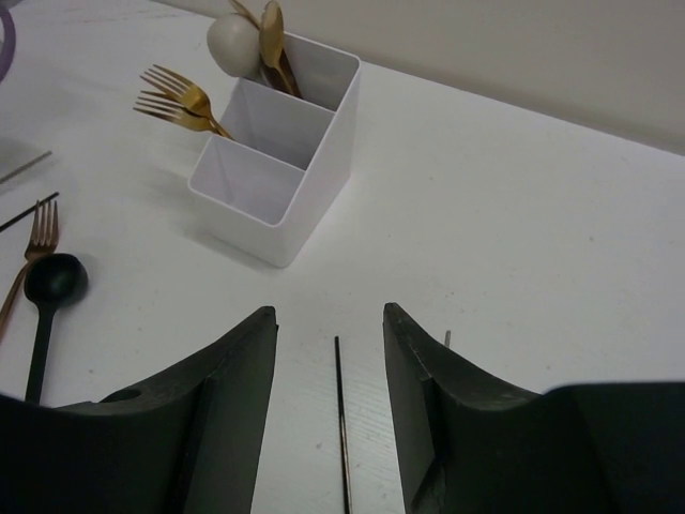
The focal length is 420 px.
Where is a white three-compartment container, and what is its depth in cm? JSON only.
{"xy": [264, 186], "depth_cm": 38.2}
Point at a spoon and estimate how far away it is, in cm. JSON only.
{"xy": [56, 284], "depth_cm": 36.0}
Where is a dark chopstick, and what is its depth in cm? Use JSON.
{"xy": [19, 216], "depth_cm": 41.7}
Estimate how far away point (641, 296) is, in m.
0.40
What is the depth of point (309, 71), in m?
0.38
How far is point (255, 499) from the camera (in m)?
0.30
